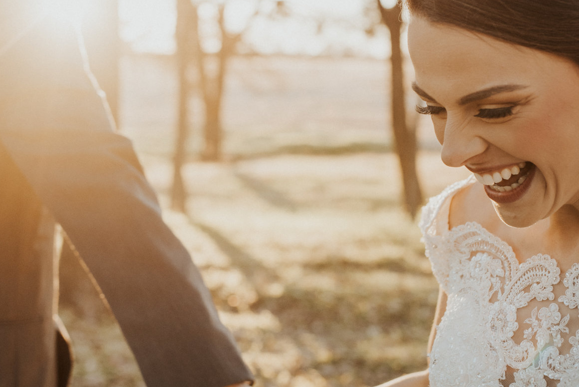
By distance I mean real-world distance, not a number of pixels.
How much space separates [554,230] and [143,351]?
47.7 inches

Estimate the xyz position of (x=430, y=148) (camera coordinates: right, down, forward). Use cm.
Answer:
(861, -272, 4730)

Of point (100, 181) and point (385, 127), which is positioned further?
point (385, 127)

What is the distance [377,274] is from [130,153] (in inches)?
435

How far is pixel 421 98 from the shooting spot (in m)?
1.92

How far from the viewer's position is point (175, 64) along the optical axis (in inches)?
1131

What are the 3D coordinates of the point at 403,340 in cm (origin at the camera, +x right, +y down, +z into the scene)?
(144, 184, 979)

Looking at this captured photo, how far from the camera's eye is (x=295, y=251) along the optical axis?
15634 mm

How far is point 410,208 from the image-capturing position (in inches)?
753

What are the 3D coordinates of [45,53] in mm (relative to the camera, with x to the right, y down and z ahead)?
(-756, -433, 2416)

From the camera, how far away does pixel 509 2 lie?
170 cm

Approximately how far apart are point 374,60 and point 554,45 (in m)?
26.8

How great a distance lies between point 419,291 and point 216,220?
9.29 meters

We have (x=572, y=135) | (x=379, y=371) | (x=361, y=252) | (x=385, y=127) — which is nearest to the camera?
(x=572, y=135)

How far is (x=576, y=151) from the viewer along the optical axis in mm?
1796

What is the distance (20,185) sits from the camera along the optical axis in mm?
2474

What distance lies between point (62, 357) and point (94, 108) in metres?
0.92

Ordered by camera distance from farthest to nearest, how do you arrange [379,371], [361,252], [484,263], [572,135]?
1. [361,252]
2. [379,371]
3. [484,263]
4. [572,135]

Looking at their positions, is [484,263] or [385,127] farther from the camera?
[385,127]

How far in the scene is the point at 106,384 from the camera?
7930 mm

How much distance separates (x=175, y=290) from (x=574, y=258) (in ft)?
3.66

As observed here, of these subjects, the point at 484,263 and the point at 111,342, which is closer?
the point at 484,263

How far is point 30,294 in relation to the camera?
2468 millimetres
